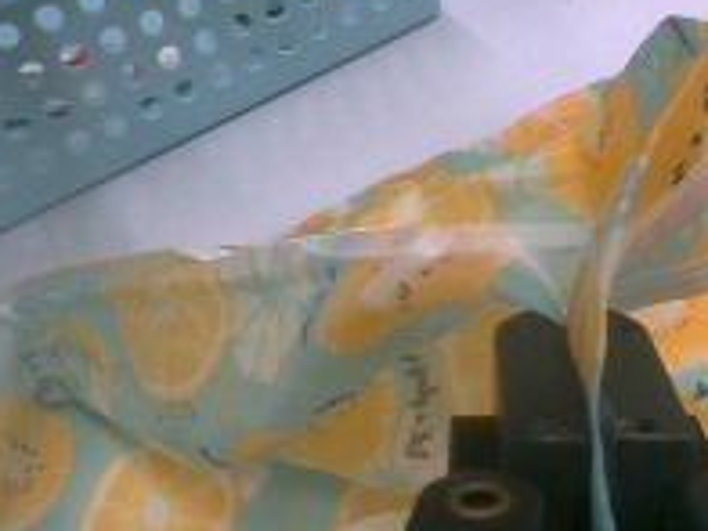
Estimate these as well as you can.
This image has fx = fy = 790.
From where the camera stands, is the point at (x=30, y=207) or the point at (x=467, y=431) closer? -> the point at (x=467, y=431)
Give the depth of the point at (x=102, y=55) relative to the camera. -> about 302 mm
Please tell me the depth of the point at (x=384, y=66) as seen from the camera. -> about 346 mm
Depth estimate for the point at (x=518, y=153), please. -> about 286 mm
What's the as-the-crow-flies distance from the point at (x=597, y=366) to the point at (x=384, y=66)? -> about 279 mm
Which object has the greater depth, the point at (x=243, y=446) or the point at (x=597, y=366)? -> the point at (x=243, y=446)
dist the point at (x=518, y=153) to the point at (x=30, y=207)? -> about 188 mm
